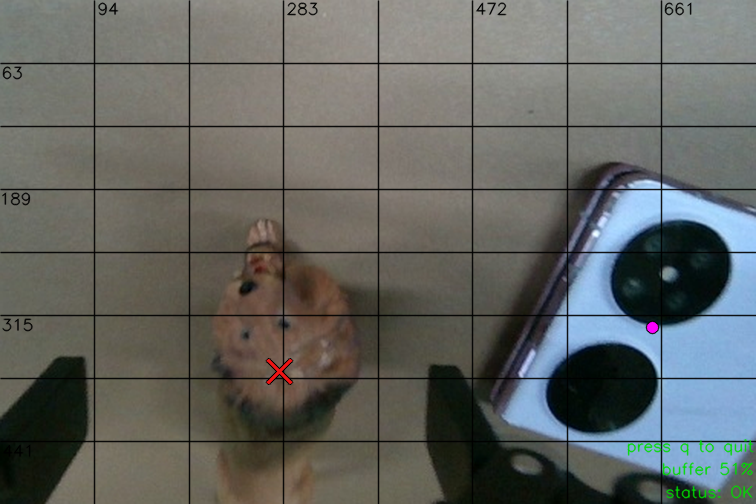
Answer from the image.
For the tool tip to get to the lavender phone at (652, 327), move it 113mm to the right, 18mm up and 7mm forward.
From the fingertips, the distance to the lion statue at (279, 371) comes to 45mm.
